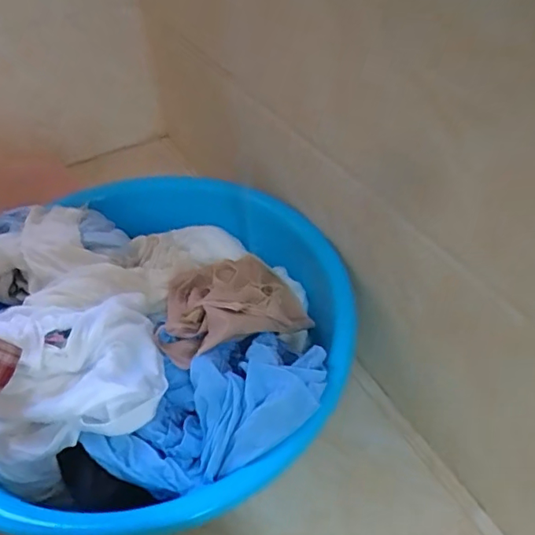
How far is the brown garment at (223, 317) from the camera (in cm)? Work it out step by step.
Opposite edges: (155, 339), (295, 293)
Real size ≈ 16.9 cm
Size in the image = √((295 − 155)² + (339 − 293)²) = 147 px
Focal length ≈ 530 px
Distance from the camera = focal length × real size ÷ size in the image = 530 × 16.9 ÷ 147 = 60.9 cm
